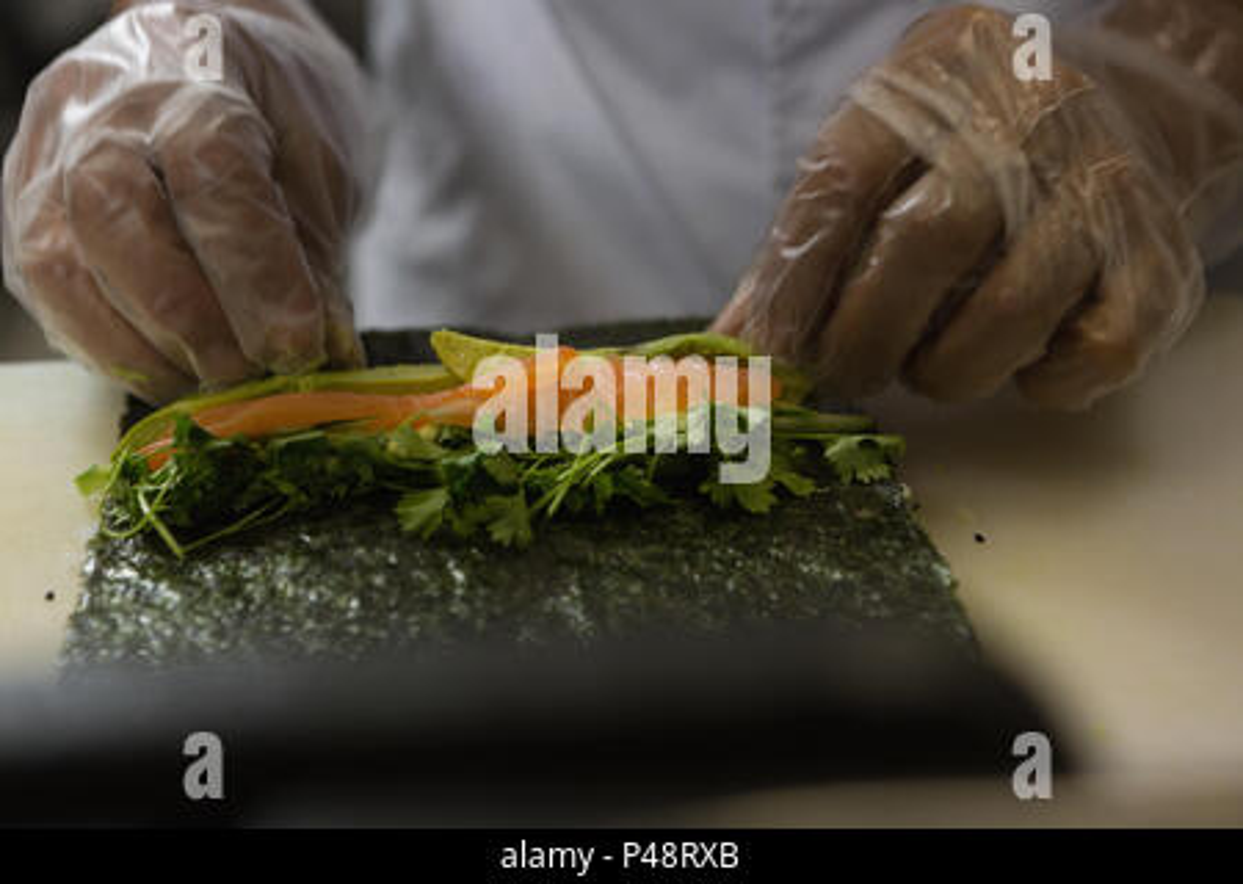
- point (553, 164) z-depth (cm): 64.6
- direct distance the nori sheet located at (512, 587)–point (385, 573) (cm): 3.0
- the nori sheet located at (512, 587) camera range (cm): 46.5
- range to point (796, 620) (cm): 45.6
- point (385, 573) depth value (cm): 47.0
